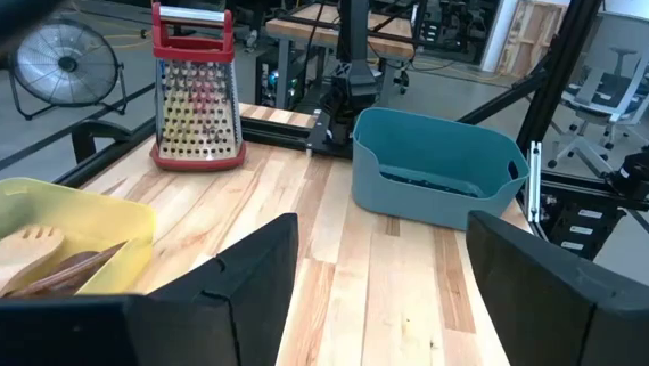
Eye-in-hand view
> how long is the box grater
Roughly is fine.
0.25 metres.
> Give me the width of the box grater, please. Roughly is fine.
0.12 metres.
